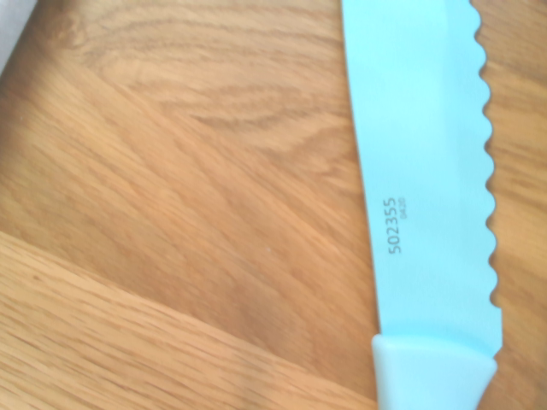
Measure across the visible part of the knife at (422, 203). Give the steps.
Actual span: about 3.4 cm
Edge pixels: (367, 208), (492, 197)
Span in the image = sqrt((492 - 367)^2 + (208 - 197)^2) = 125 px
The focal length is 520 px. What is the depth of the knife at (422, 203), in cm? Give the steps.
Depth = focal length * actual span / span in the image = 520 * 3.4 / 125 = 14.1 cm
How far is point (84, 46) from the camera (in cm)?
13.9
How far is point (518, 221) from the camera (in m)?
0.142
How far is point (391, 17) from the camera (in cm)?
13.8
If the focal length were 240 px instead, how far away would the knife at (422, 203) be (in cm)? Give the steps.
Depth = focal length * actual span / span in the image = 240 * 3.4 / 125 = 6.5 cm
